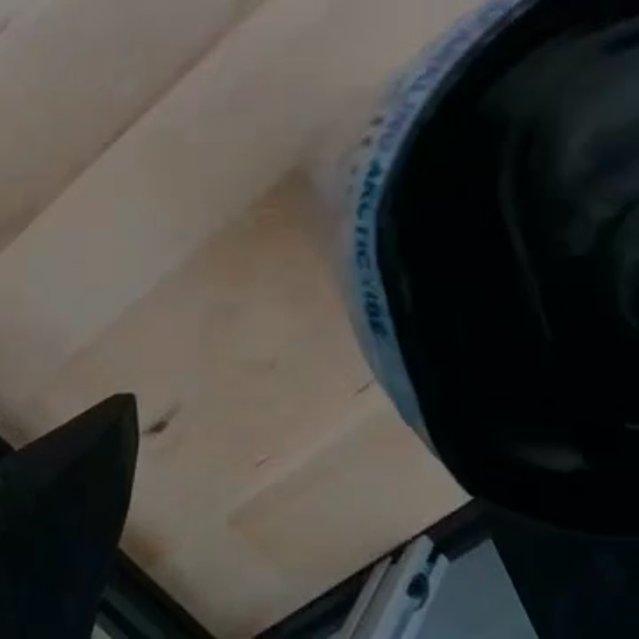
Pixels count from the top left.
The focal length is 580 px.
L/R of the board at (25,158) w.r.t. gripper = left
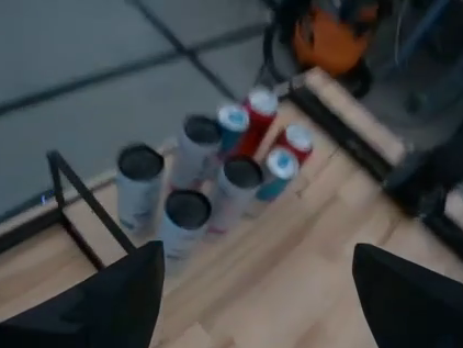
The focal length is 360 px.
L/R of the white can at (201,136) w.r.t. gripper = left
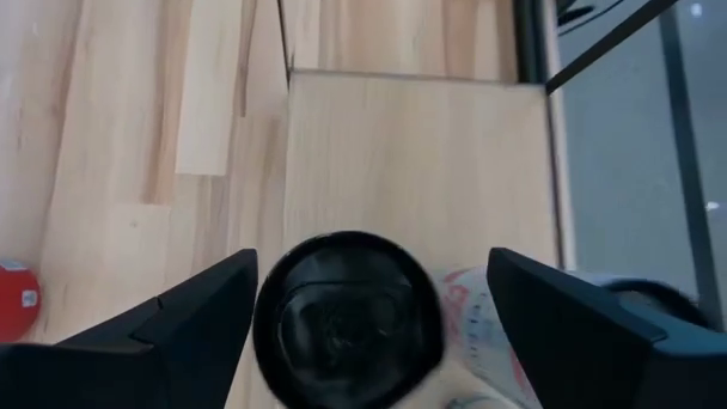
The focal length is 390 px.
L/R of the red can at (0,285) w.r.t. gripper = left
